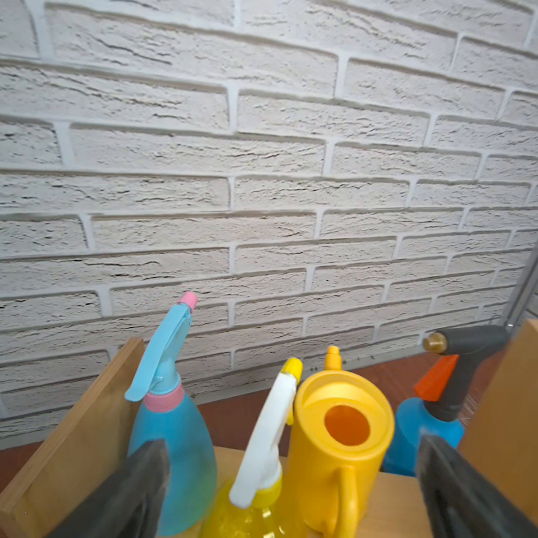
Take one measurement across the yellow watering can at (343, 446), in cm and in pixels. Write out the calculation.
Actual size ≈ 7.9 cm
Edges: (292, 428), (381, 460)
Size in the image = sqrt((381 - 292)^2 + (460 - 428)^2) = 95 px
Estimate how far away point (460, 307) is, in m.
0.701
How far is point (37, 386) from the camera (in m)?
0.429
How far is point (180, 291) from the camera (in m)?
0.440
